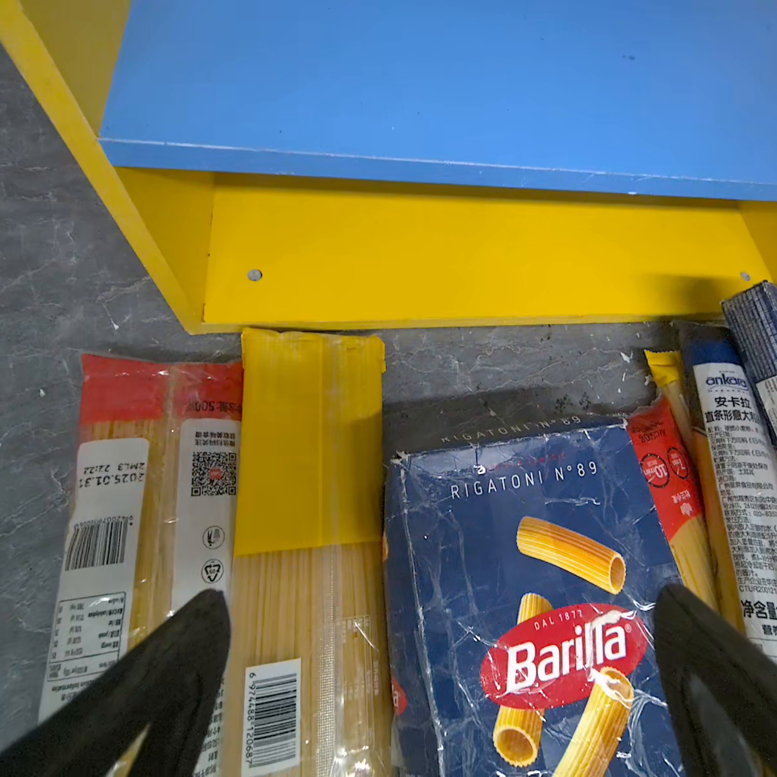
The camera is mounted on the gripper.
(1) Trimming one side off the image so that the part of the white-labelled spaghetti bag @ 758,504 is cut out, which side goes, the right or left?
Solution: Right.
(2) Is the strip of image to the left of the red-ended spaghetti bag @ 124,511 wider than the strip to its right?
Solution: No.
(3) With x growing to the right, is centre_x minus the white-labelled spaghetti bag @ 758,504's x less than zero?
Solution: Yes.
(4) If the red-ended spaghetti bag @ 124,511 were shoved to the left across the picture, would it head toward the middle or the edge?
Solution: The edge.
